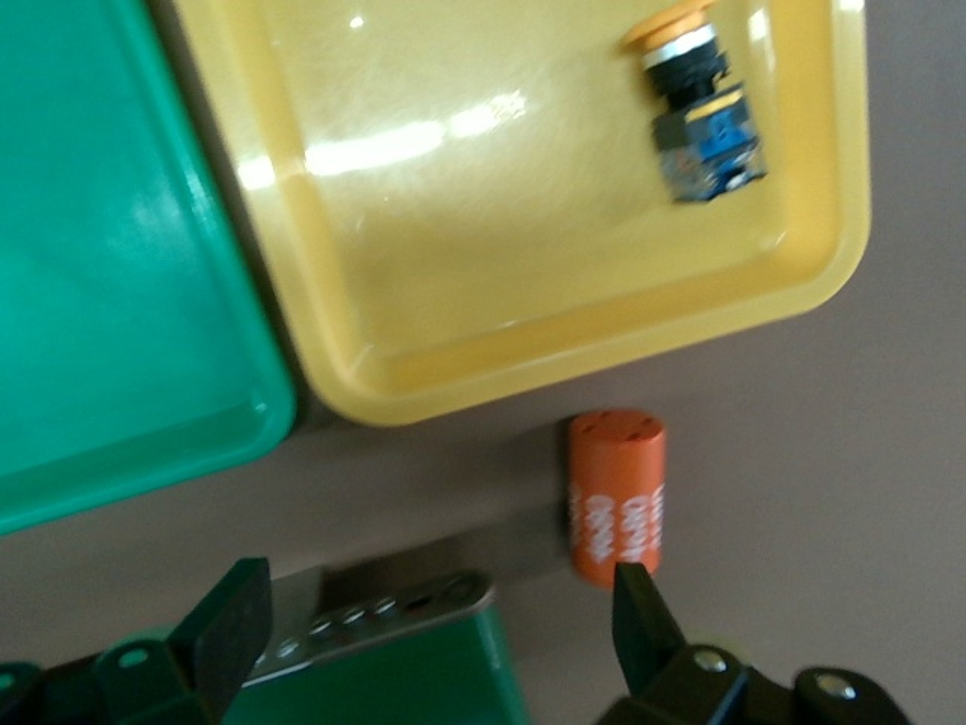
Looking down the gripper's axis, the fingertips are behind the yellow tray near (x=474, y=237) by 12.2 cm.
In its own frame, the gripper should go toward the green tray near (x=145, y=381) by 14.6 cm left and 4.0 cm up.
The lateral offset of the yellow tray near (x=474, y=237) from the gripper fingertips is 0.6 cm right.
